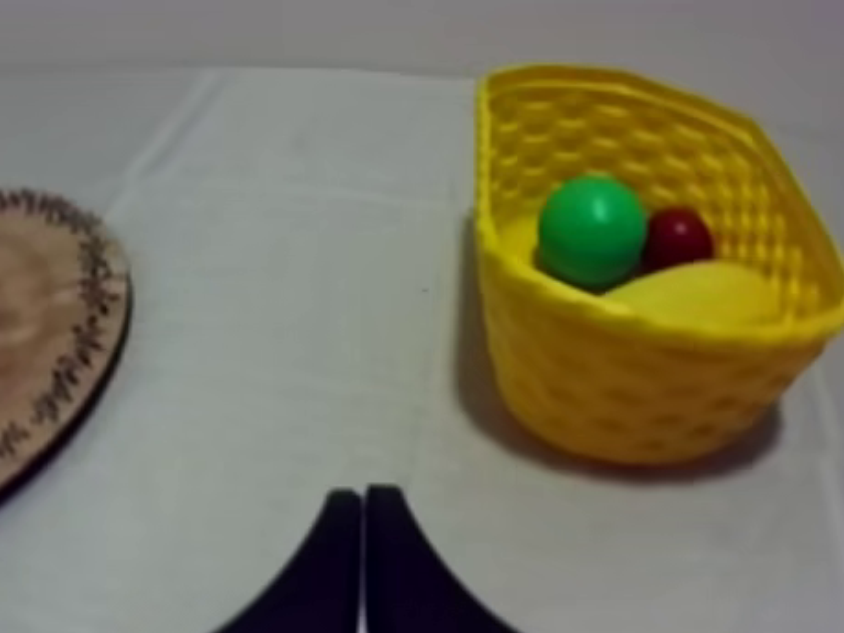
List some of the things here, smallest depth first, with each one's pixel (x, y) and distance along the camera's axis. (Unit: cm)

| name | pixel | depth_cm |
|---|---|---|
| yellow toy fruit | [705, 292] | 29.3 |
| green ball | [593, 228] | 37.2 |
| red ball | [676, 235] | 39.0 |

